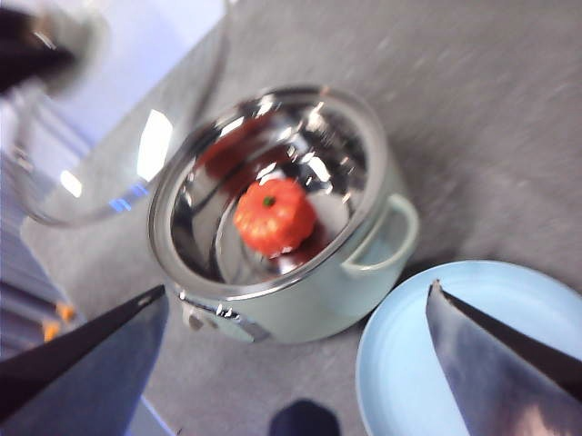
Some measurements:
closest to cam between the pumpkin at column 275, row 214 and pixel column 65, row 253?
pumpkin at column 275, row 214
How much extra depth does pixel column 399, row 153 have over the blue plate at column 400, row 354 in inches? Just the number.
4.9
Can you measure the pumpkin at column 275, row 214 to pixel column 65, row 253 in inches? Just the number.
17.4
